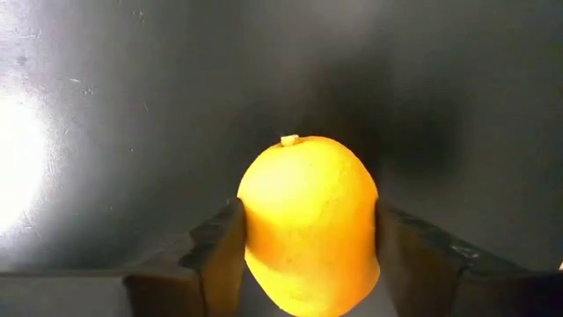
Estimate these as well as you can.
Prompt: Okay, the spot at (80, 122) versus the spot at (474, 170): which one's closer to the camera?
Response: spot at (474, 170)

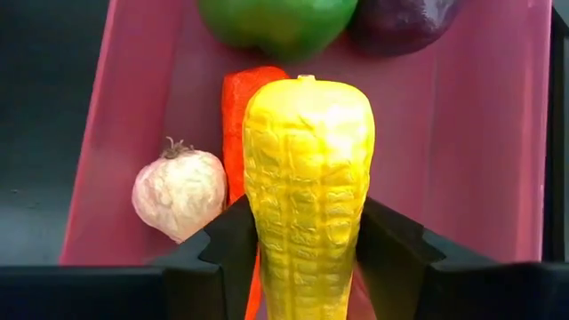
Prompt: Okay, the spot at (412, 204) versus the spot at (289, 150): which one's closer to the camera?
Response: spot at (289, 150)

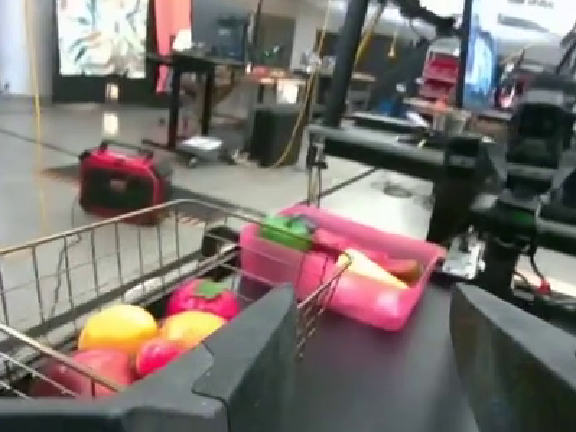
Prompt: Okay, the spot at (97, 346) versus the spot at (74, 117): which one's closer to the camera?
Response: spot at (97, 346)

